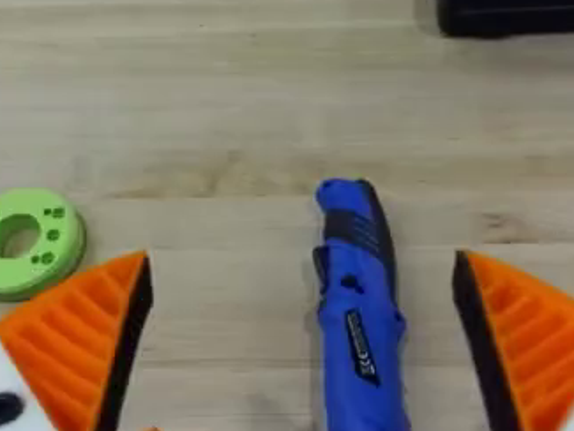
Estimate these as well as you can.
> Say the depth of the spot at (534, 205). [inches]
approximately 18.9 inches
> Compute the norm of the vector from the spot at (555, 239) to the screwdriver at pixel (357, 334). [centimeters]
approximately 17.6 centimeters
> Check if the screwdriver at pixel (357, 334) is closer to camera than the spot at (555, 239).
yes
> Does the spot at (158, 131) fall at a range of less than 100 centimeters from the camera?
yes
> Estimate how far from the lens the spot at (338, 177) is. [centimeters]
approximately 50.6 centimeters
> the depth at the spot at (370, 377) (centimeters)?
approximately 37.7 centimeters
